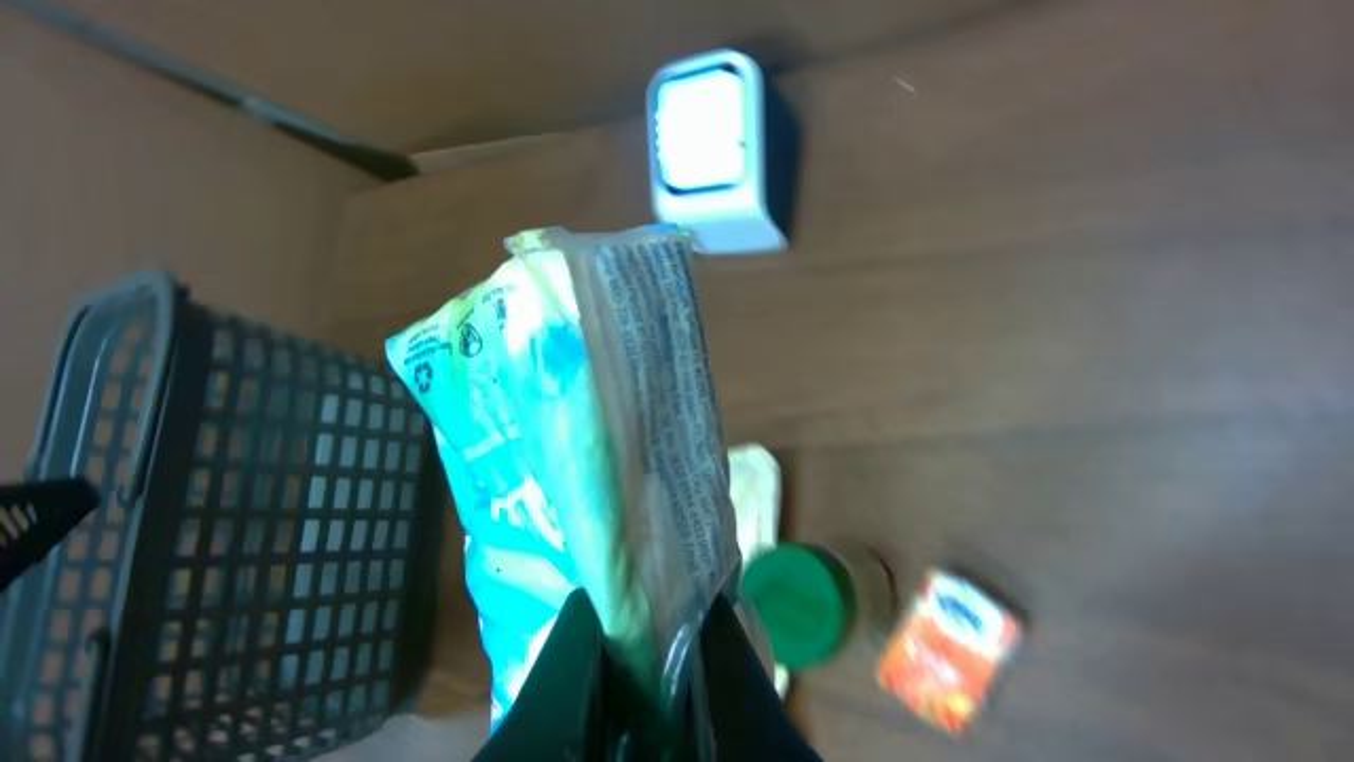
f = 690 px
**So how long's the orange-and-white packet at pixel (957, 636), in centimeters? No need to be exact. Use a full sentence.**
The object referred to as the orange-and-white packet at pixel (957, 636) is roughly 8 centimeters long.

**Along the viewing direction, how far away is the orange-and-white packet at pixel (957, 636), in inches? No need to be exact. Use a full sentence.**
In this image, the depth of the orange-and-white packet at pixel (957, 636) is roughly 14 inches.

